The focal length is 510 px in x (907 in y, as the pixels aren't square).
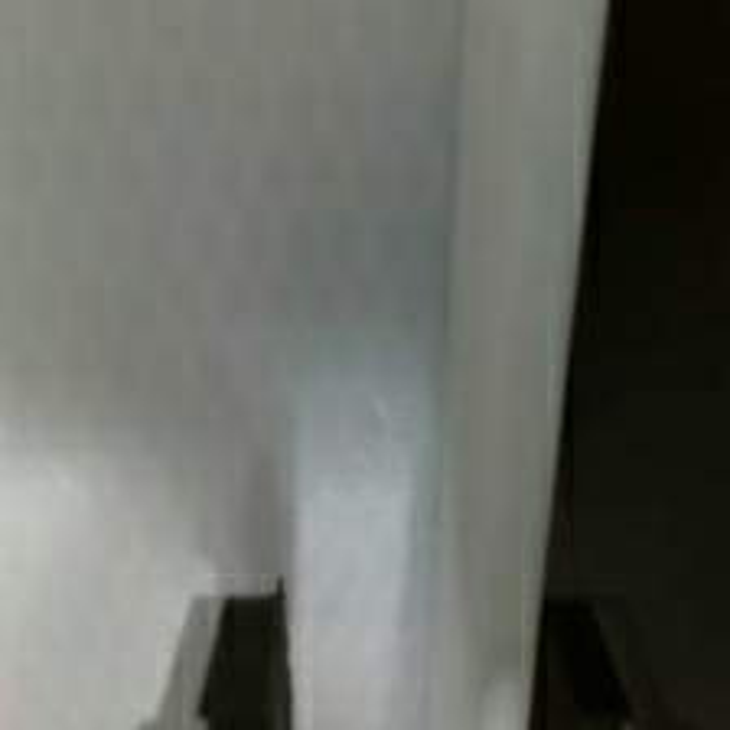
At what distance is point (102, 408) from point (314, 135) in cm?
4.1

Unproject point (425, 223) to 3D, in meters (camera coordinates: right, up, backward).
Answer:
(0.008, 0.012, -0.079)

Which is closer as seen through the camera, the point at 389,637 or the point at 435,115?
the point at 435,115

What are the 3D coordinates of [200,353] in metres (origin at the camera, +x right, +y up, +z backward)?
(-0.026, 0.000, -0.080)

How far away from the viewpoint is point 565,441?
0.085 meters

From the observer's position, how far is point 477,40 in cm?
7.4

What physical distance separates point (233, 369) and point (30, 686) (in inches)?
2.01

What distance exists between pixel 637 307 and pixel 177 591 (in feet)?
0.272

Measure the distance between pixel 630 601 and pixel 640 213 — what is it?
4.4 centimetres

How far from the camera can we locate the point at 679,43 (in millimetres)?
77

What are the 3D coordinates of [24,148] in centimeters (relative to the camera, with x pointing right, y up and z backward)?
(-4.8, 1.6, -7.1)

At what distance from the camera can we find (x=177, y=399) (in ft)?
0.268

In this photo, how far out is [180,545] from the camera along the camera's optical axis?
0.287 feet

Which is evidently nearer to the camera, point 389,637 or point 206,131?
point 206,131

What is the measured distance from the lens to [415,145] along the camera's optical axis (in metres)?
0.076

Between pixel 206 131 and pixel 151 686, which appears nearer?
pixel 206 131

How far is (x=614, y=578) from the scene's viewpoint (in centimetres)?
9.9

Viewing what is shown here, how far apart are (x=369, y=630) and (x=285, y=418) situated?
29mm

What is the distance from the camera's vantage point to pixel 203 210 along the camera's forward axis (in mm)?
75

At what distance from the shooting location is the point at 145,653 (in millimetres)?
92
